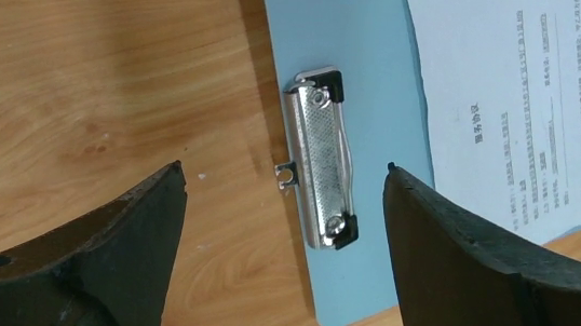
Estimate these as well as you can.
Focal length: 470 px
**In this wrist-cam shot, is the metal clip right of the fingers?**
yes

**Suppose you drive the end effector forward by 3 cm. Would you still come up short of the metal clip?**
yes

